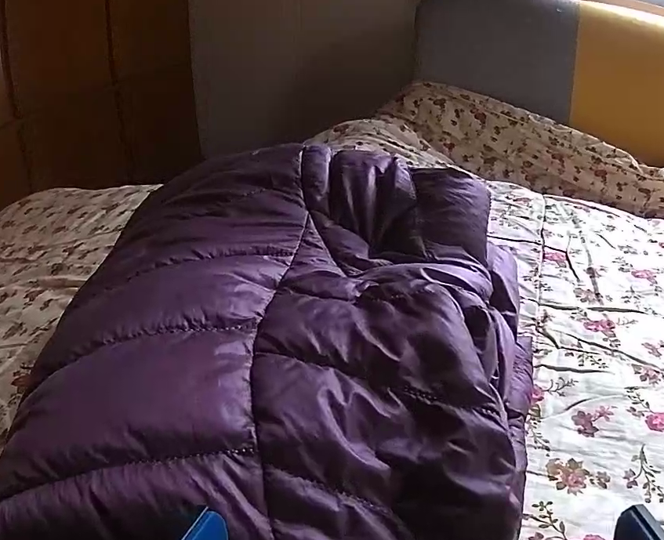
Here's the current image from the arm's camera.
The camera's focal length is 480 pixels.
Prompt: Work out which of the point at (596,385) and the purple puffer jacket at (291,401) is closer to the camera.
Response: purple puffer jacket at (291,401)

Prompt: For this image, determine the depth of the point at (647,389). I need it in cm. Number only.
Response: 27.2

